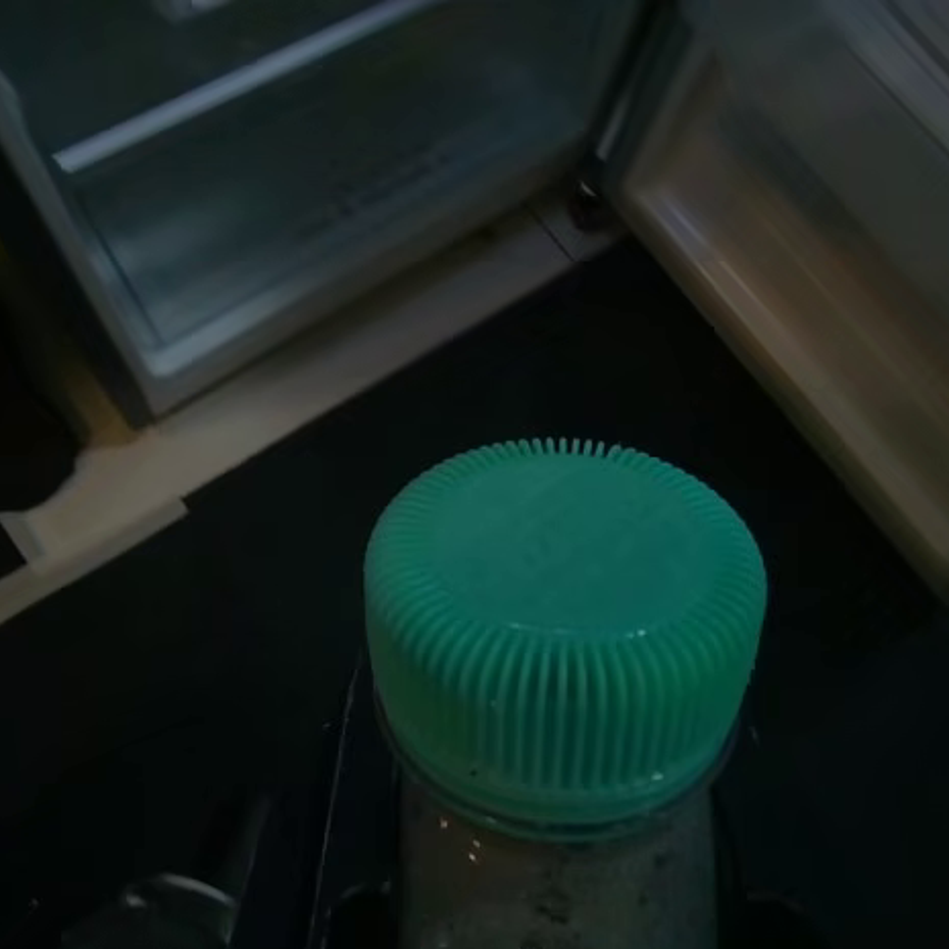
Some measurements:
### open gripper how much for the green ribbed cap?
3.1 centimetres.

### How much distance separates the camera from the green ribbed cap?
6.3 centimetres.

